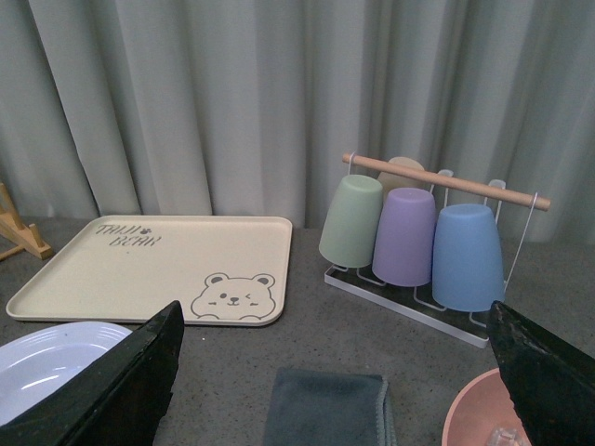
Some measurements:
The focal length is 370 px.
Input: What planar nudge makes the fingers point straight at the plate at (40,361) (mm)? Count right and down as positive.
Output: -293, 261
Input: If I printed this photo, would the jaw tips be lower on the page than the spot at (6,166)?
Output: yes
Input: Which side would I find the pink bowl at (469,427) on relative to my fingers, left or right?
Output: right
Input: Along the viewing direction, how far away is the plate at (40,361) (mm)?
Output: 404
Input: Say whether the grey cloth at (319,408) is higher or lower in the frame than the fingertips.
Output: lower
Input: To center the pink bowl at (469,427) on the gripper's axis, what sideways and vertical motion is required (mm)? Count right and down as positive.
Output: 129, 215
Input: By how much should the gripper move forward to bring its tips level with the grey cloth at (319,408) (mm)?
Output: 149
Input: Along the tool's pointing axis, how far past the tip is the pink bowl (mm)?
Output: 97
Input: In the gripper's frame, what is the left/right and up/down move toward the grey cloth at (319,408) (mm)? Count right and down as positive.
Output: 13, 267
